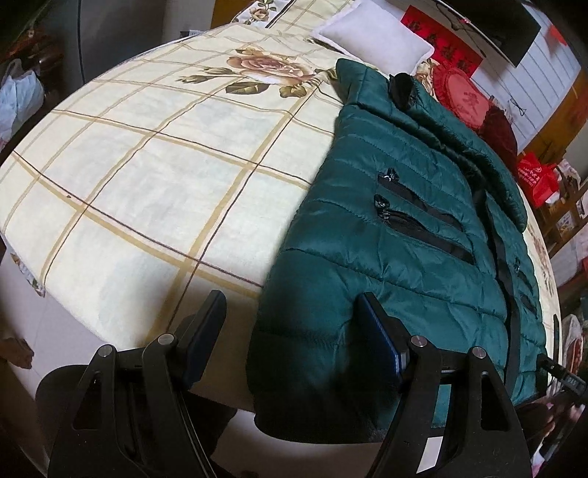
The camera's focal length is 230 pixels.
Estimate how far from the lens the cream checked floral cover at (147,177) is. Round it. Write numbers in words.

Fifteen centimetres

Need the closer of point (362,285) and point (290,353) to the camera.

Point (290,353)

Can you tell how far the dark green quilted puffer jacket at (404,235) is from the camera? Round it. Write numbers in words.

Fifteen centimetres

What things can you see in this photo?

A dark green puffer jacket, a cream checked floral cover, a white pillow, red items and black gripper fingers

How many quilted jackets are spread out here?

One

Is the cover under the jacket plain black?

No, the cover is cream with a checked pattern and flowers.

What's the as-the-crow-flies distance from the cream checked floral cover at (147,177) to the dark green quilted puffer jacket at (404,235)? Round it. Write numbers in words.

Twenty centimetres

